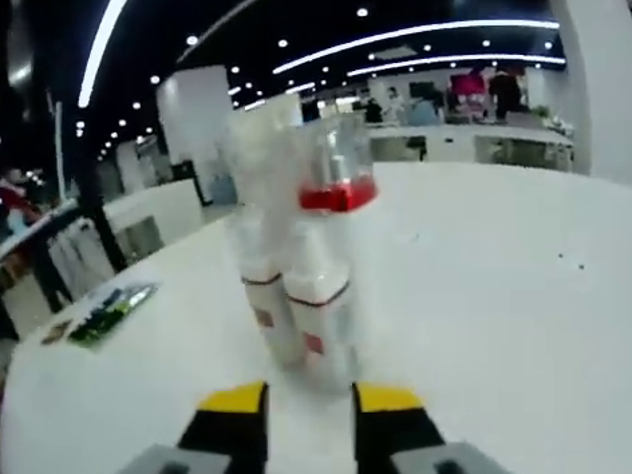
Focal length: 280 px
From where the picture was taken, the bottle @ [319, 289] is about 13.6 centimetres away.
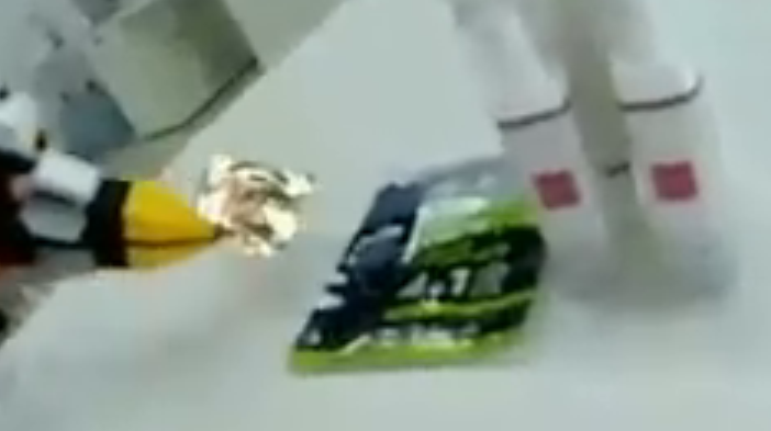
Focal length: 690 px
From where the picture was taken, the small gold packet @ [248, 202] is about 36.0 centimetres away.
